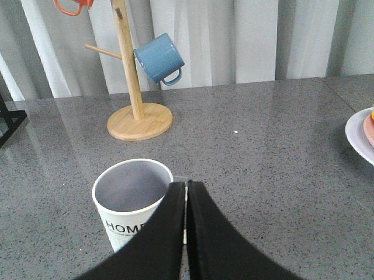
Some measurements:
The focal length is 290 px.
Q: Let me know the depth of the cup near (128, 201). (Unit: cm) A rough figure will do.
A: 35 centimeters
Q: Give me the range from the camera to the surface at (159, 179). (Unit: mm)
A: 334 millimeters
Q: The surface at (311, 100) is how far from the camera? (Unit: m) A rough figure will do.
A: 0.61 meters
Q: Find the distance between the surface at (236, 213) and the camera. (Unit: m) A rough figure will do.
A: 0.38 meters
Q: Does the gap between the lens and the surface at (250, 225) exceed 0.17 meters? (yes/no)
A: Yes
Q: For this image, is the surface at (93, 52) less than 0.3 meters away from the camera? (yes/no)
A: No
